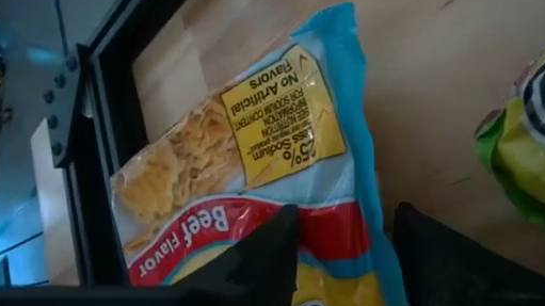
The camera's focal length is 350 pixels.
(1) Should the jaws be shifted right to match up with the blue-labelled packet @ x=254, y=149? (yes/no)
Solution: no
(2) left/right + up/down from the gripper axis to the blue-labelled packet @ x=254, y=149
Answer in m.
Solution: 0.030 to the left, then 0.023 up
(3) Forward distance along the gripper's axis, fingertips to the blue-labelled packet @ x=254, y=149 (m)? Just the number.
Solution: 0.006
